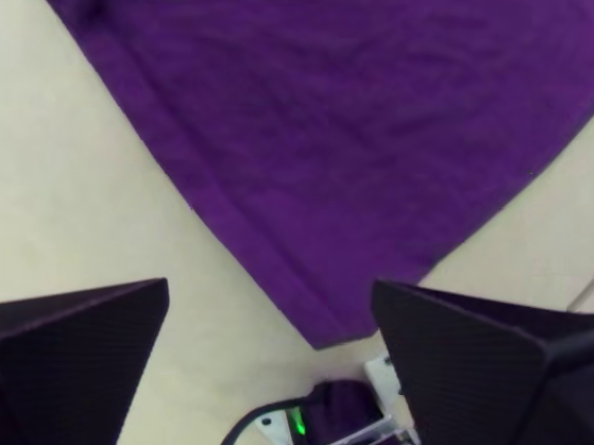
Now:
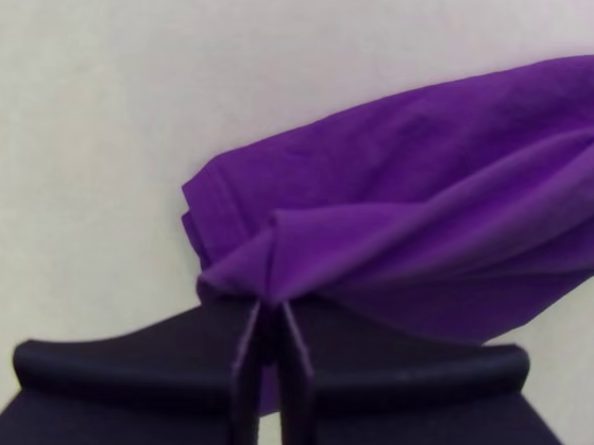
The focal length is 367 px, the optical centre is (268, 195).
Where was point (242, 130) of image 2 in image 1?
out of view
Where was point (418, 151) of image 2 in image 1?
out of view
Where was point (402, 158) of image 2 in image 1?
out of view
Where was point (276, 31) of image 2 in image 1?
out of view
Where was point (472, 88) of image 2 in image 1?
out of view
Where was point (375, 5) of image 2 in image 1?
out of view
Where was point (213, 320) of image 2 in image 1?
on the gripper
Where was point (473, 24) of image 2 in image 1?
out of view
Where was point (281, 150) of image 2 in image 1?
out of view
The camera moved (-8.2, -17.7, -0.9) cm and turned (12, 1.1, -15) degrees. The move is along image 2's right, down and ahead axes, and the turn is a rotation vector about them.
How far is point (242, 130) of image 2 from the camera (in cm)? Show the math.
Same point in image 1: out of view, so can't triangulate
Depth ~ 19.0 cm
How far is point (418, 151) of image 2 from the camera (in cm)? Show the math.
Same point in image 1: out of view, so can't triangulate
Depth ~ 18.3 cm
